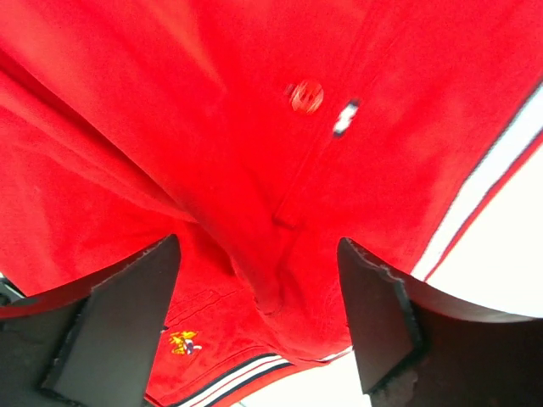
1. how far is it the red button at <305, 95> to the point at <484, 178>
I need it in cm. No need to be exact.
11
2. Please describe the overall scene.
A red garment with a button and striped trim lies on a white surface, its fabric gathered into folds. Two dark gripper fingers enter from the lower left and lower right. A small yellow embroidered-looking emblem is visible on the fabric near the bottom.
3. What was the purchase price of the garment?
The purchase price cannot be determined from the photo.
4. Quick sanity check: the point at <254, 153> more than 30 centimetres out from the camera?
no
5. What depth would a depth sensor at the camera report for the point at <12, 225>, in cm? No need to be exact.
19
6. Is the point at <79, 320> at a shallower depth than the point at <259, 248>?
yes
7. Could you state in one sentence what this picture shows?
The picture shows a close view of a wrinkled red garment with white and dark striped edges, positioned between the two dark fingers of a gripper.
